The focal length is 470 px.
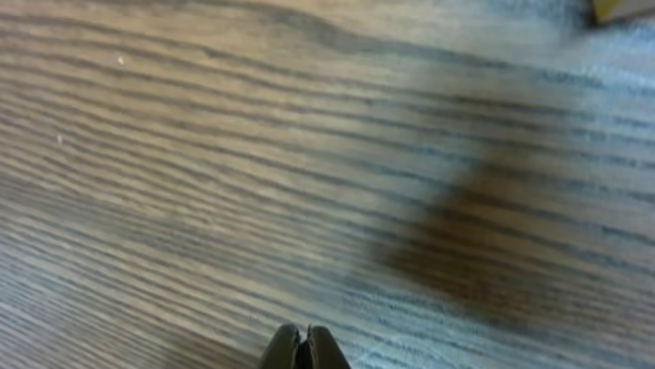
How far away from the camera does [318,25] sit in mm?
121

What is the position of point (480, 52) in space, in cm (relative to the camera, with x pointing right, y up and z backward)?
(3.5, 3.0, -10.8)

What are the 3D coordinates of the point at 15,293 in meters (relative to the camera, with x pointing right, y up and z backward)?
(-0.120, -0.042, -0.170)

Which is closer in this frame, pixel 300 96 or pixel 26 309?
pixel 300 96

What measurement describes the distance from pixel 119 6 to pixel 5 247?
10.3cm

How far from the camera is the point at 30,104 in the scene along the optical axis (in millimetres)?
158

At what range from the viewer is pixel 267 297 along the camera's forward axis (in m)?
0.133

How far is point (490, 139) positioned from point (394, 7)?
0.039 metres

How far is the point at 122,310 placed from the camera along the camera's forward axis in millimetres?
152

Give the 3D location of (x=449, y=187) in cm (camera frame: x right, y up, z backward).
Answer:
(2.9, -0.1, -11.3)

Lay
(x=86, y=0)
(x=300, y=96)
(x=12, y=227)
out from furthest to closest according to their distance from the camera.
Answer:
(x=12, y=227), (x=86, y=0), (x=300, y=96)

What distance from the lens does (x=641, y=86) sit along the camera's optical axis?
98 millimetres

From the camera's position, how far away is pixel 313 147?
0.407ft

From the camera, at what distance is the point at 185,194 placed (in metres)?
0.139

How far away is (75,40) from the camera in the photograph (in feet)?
0.489

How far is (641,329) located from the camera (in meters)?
0.102

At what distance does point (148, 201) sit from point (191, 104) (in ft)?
0.114

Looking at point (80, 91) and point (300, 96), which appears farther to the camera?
point (80, 91)

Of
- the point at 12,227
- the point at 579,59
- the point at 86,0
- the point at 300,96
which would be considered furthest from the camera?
the point at 12,227

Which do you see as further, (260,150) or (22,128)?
(22,128)

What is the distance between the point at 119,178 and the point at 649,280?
14.5 centimetres

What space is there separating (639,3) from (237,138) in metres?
0.096

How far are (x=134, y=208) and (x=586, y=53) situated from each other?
0.430 ft
